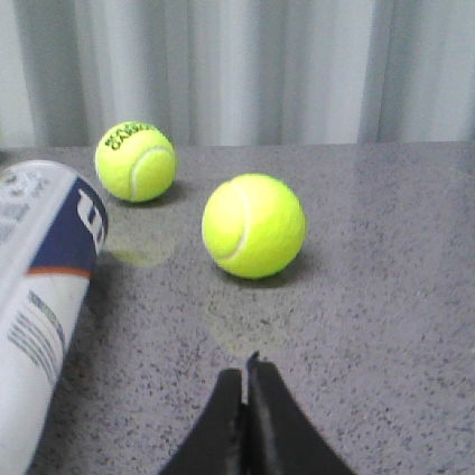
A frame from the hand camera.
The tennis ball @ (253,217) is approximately 6.6 cm in width.
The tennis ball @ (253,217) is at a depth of 33.1 cm.
